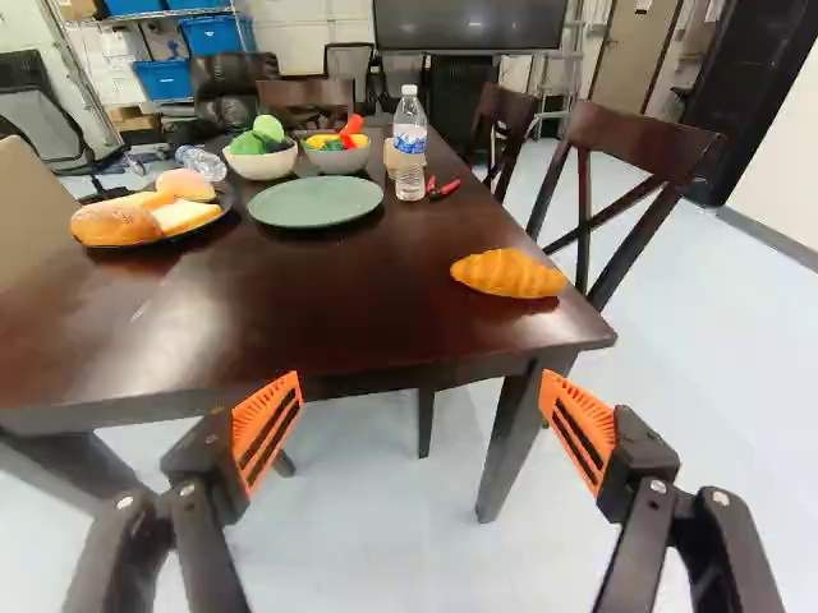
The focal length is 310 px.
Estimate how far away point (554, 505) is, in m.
0.822
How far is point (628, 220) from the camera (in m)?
2.142
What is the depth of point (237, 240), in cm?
49.8
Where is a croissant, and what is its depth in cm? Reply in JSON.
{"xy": [509, 273], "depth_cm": 36.6}
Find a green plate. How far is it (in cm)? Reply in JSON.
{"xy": [316, 201], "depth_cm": 61.6}
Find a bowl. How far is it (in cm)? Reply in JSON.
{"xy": [265, 166], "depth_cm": 67.9}
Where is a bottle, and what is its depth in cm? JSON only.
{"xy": [410, 118], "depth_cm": 53.2}
